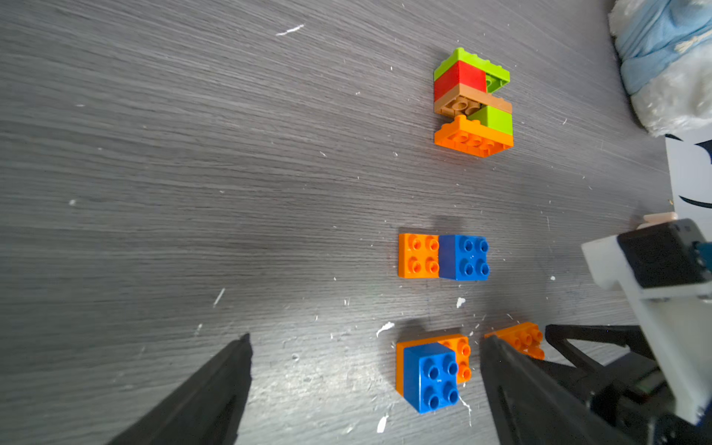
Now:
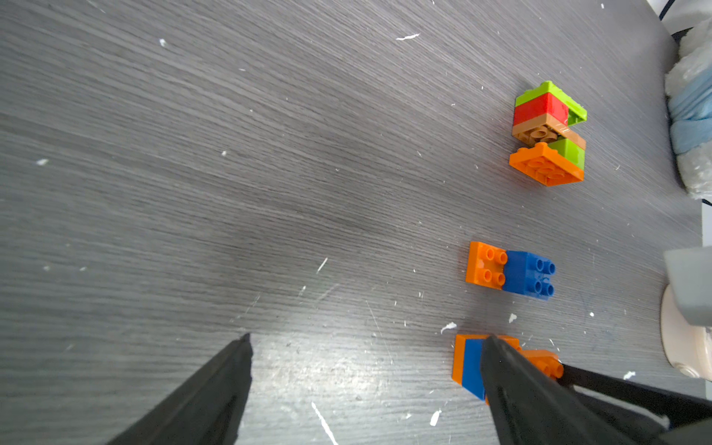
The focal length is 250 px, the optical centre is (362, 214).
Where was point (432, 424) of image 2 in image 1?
[379, 431]
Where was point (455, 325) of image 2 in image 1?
[393, 324]
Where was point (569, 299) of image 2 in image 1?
[524, 268]
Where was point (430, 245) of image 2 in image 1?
[350, 248]
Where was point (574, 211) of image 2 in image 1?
[519, 176]
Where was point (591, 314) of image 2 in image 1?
[552, 278]
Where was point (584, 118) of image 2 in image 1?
[508, 80]
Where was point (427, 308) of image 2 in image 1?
[356, 314]
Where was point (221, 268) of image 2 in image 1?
[89, 328]
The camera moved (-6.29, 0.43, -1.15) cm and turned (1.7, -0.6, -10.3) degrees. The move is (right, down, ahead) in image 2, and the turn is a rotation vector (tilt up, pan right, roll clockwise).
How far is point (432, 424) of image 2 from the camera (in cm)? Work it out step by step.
Same point in image 1: (379, 431)
Lens distortion: small, but non-square pixels can throw off triangulation
Depth: about 18.0 cm
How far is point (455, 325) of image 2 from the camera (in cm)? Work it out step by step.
Same point in image 1: (393, 324)
Lens distortion: small, but non-square pixels can throw off triangulation
Depth: about 19.6 cm
